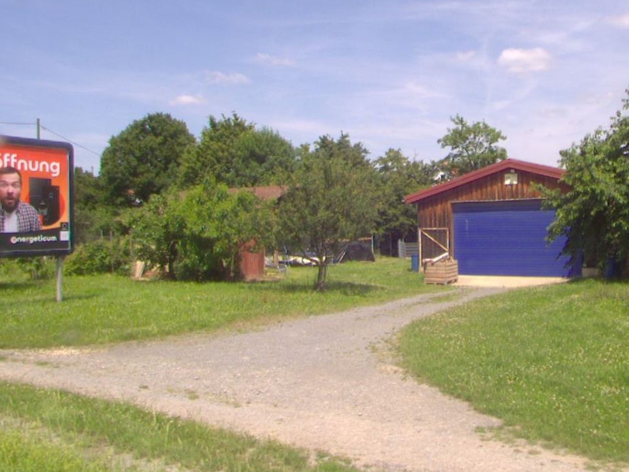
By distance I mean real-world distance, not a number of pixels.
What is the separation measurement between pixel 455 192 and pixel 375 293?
9.92 m

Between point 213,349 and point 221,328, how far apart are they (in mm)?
2851

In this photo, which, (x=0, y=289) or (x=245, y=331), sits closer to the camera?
(x=245, y=331)

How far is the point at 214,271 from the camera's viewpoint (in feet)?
82.1

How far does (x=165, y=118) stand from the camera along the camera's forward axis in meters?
64.2

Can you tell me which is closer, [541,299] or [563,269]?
[541,299]

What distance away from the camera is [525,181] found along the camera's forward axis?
27601mm

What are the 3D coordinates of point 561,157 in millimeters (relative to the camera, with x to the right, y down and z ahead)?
(8425, -2577, 21624)

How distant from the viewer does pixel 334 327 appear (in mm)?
14222

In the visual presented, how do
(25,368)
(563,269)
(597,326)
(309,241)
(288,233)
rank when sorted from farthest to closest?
(563,269) → (309,241) → (288,233) → (597,326) → (25,368)

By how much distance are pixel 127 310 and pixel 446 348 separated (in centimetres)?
850

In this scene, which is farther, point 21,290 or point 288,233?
point 21,290

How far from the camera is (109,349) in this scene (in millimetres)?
12263

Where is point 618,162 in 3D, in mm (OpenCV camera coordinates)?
(10301, -2394, 21244)

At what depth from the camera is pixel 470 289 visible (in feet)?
78.9

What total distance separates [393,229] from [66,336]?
38695 millimetres

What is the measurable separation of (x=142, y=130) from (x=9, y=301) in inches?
1894

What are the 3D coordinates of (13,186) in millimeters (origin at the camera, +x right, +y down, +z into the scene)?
(-7273, -1150, 17351)

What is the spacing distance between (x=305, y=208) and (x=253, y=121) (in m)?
40.6

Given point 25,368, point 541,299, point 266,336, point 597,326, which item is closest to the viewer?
point 25,368

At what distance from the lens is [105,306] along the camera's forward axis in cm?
1681

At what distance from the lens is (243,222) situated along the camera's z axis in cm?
2254

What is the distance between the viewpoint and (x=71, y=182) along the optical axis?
18488mm
